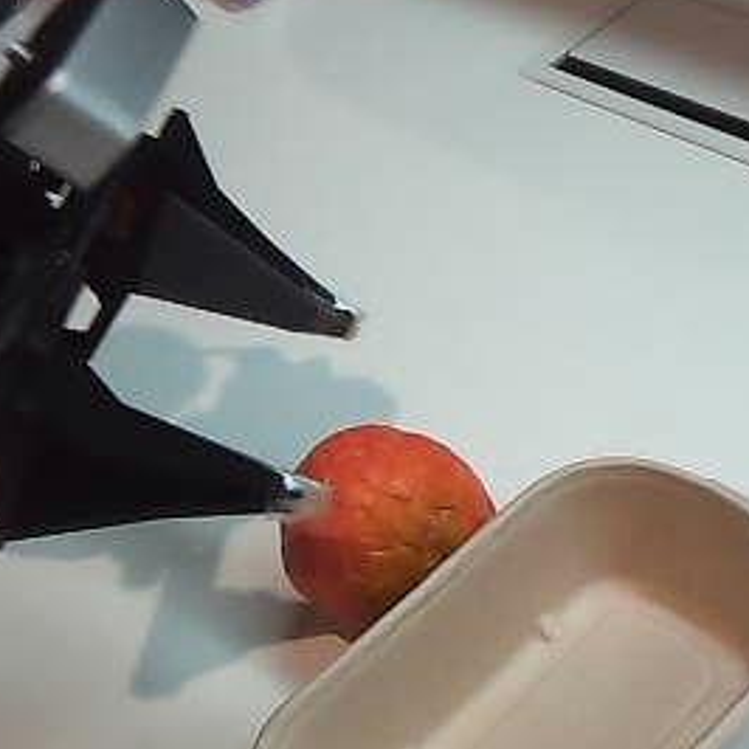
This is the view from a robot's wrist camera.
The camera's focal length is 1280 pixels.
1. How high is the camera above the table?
The camera is at 37.7 cm.
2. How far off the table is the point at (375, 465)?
Its height is 7.2 cm.
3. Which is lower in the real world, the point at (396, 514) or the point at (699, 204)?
It's the point at (699, 204).
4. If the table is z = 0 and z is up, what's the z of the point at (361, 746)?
It's 2.3 cm up.
